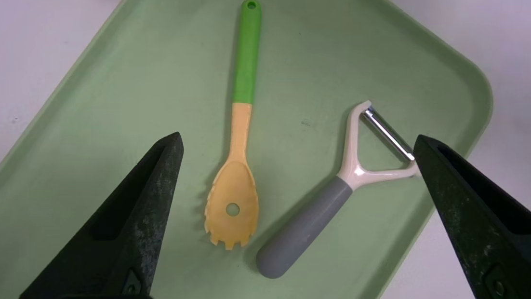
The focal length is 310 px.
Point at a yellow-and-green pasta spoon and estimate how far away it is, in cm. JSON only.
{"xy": [240, 138], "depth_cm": 21.6}
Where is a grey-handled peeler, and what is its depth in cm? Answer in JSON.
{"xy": [326, 197], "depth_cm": 21.6}
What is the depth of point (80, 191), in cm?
21.9
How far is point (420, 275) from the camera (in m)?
0.237
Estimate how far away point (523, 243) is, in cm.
7.2
